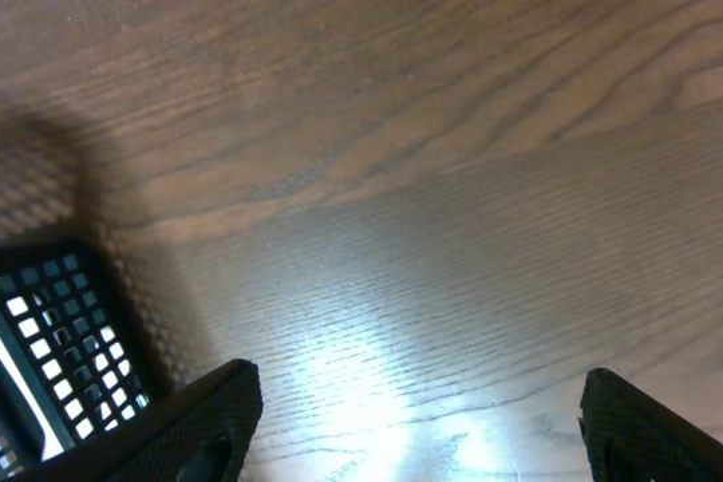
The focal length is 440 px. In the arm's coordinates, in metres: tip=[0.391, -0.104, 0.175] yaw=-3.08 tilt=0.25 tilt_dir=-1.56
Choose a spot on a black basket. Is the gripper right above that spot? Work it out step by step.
Black basket: at (78, 362)
Going straight down, the gripper lands at: (416, 242)
Gap right in the picture ≈ -0.190 m
Gap up in the picture ≈ -0.059 m
Picture right, in the arm's axes = (cos(yaw), sin(yaw)) = (cos(-3.08), sin(-3.08)) = (-0.998, -0.062)
Picture up, in the arm's axes = (-sin(yaw), cos(yaw)) = (0.062, -0.998)
Move = gap right × picture right + gap up × picture up = -0.190 × (-0.998, -0.062) + (-0.059) × (0.062, -0.998) = (0.186, 0.071) m
Target = tip + move = (0.391, -0.104) + (0.186, 0.071) = (0.577, -0.033) m
Distance to move = √(0.186² + 0.071²) = 0.199 m
Lined up (within 0.02 m)? 0.199 ≥ 0.02, so no
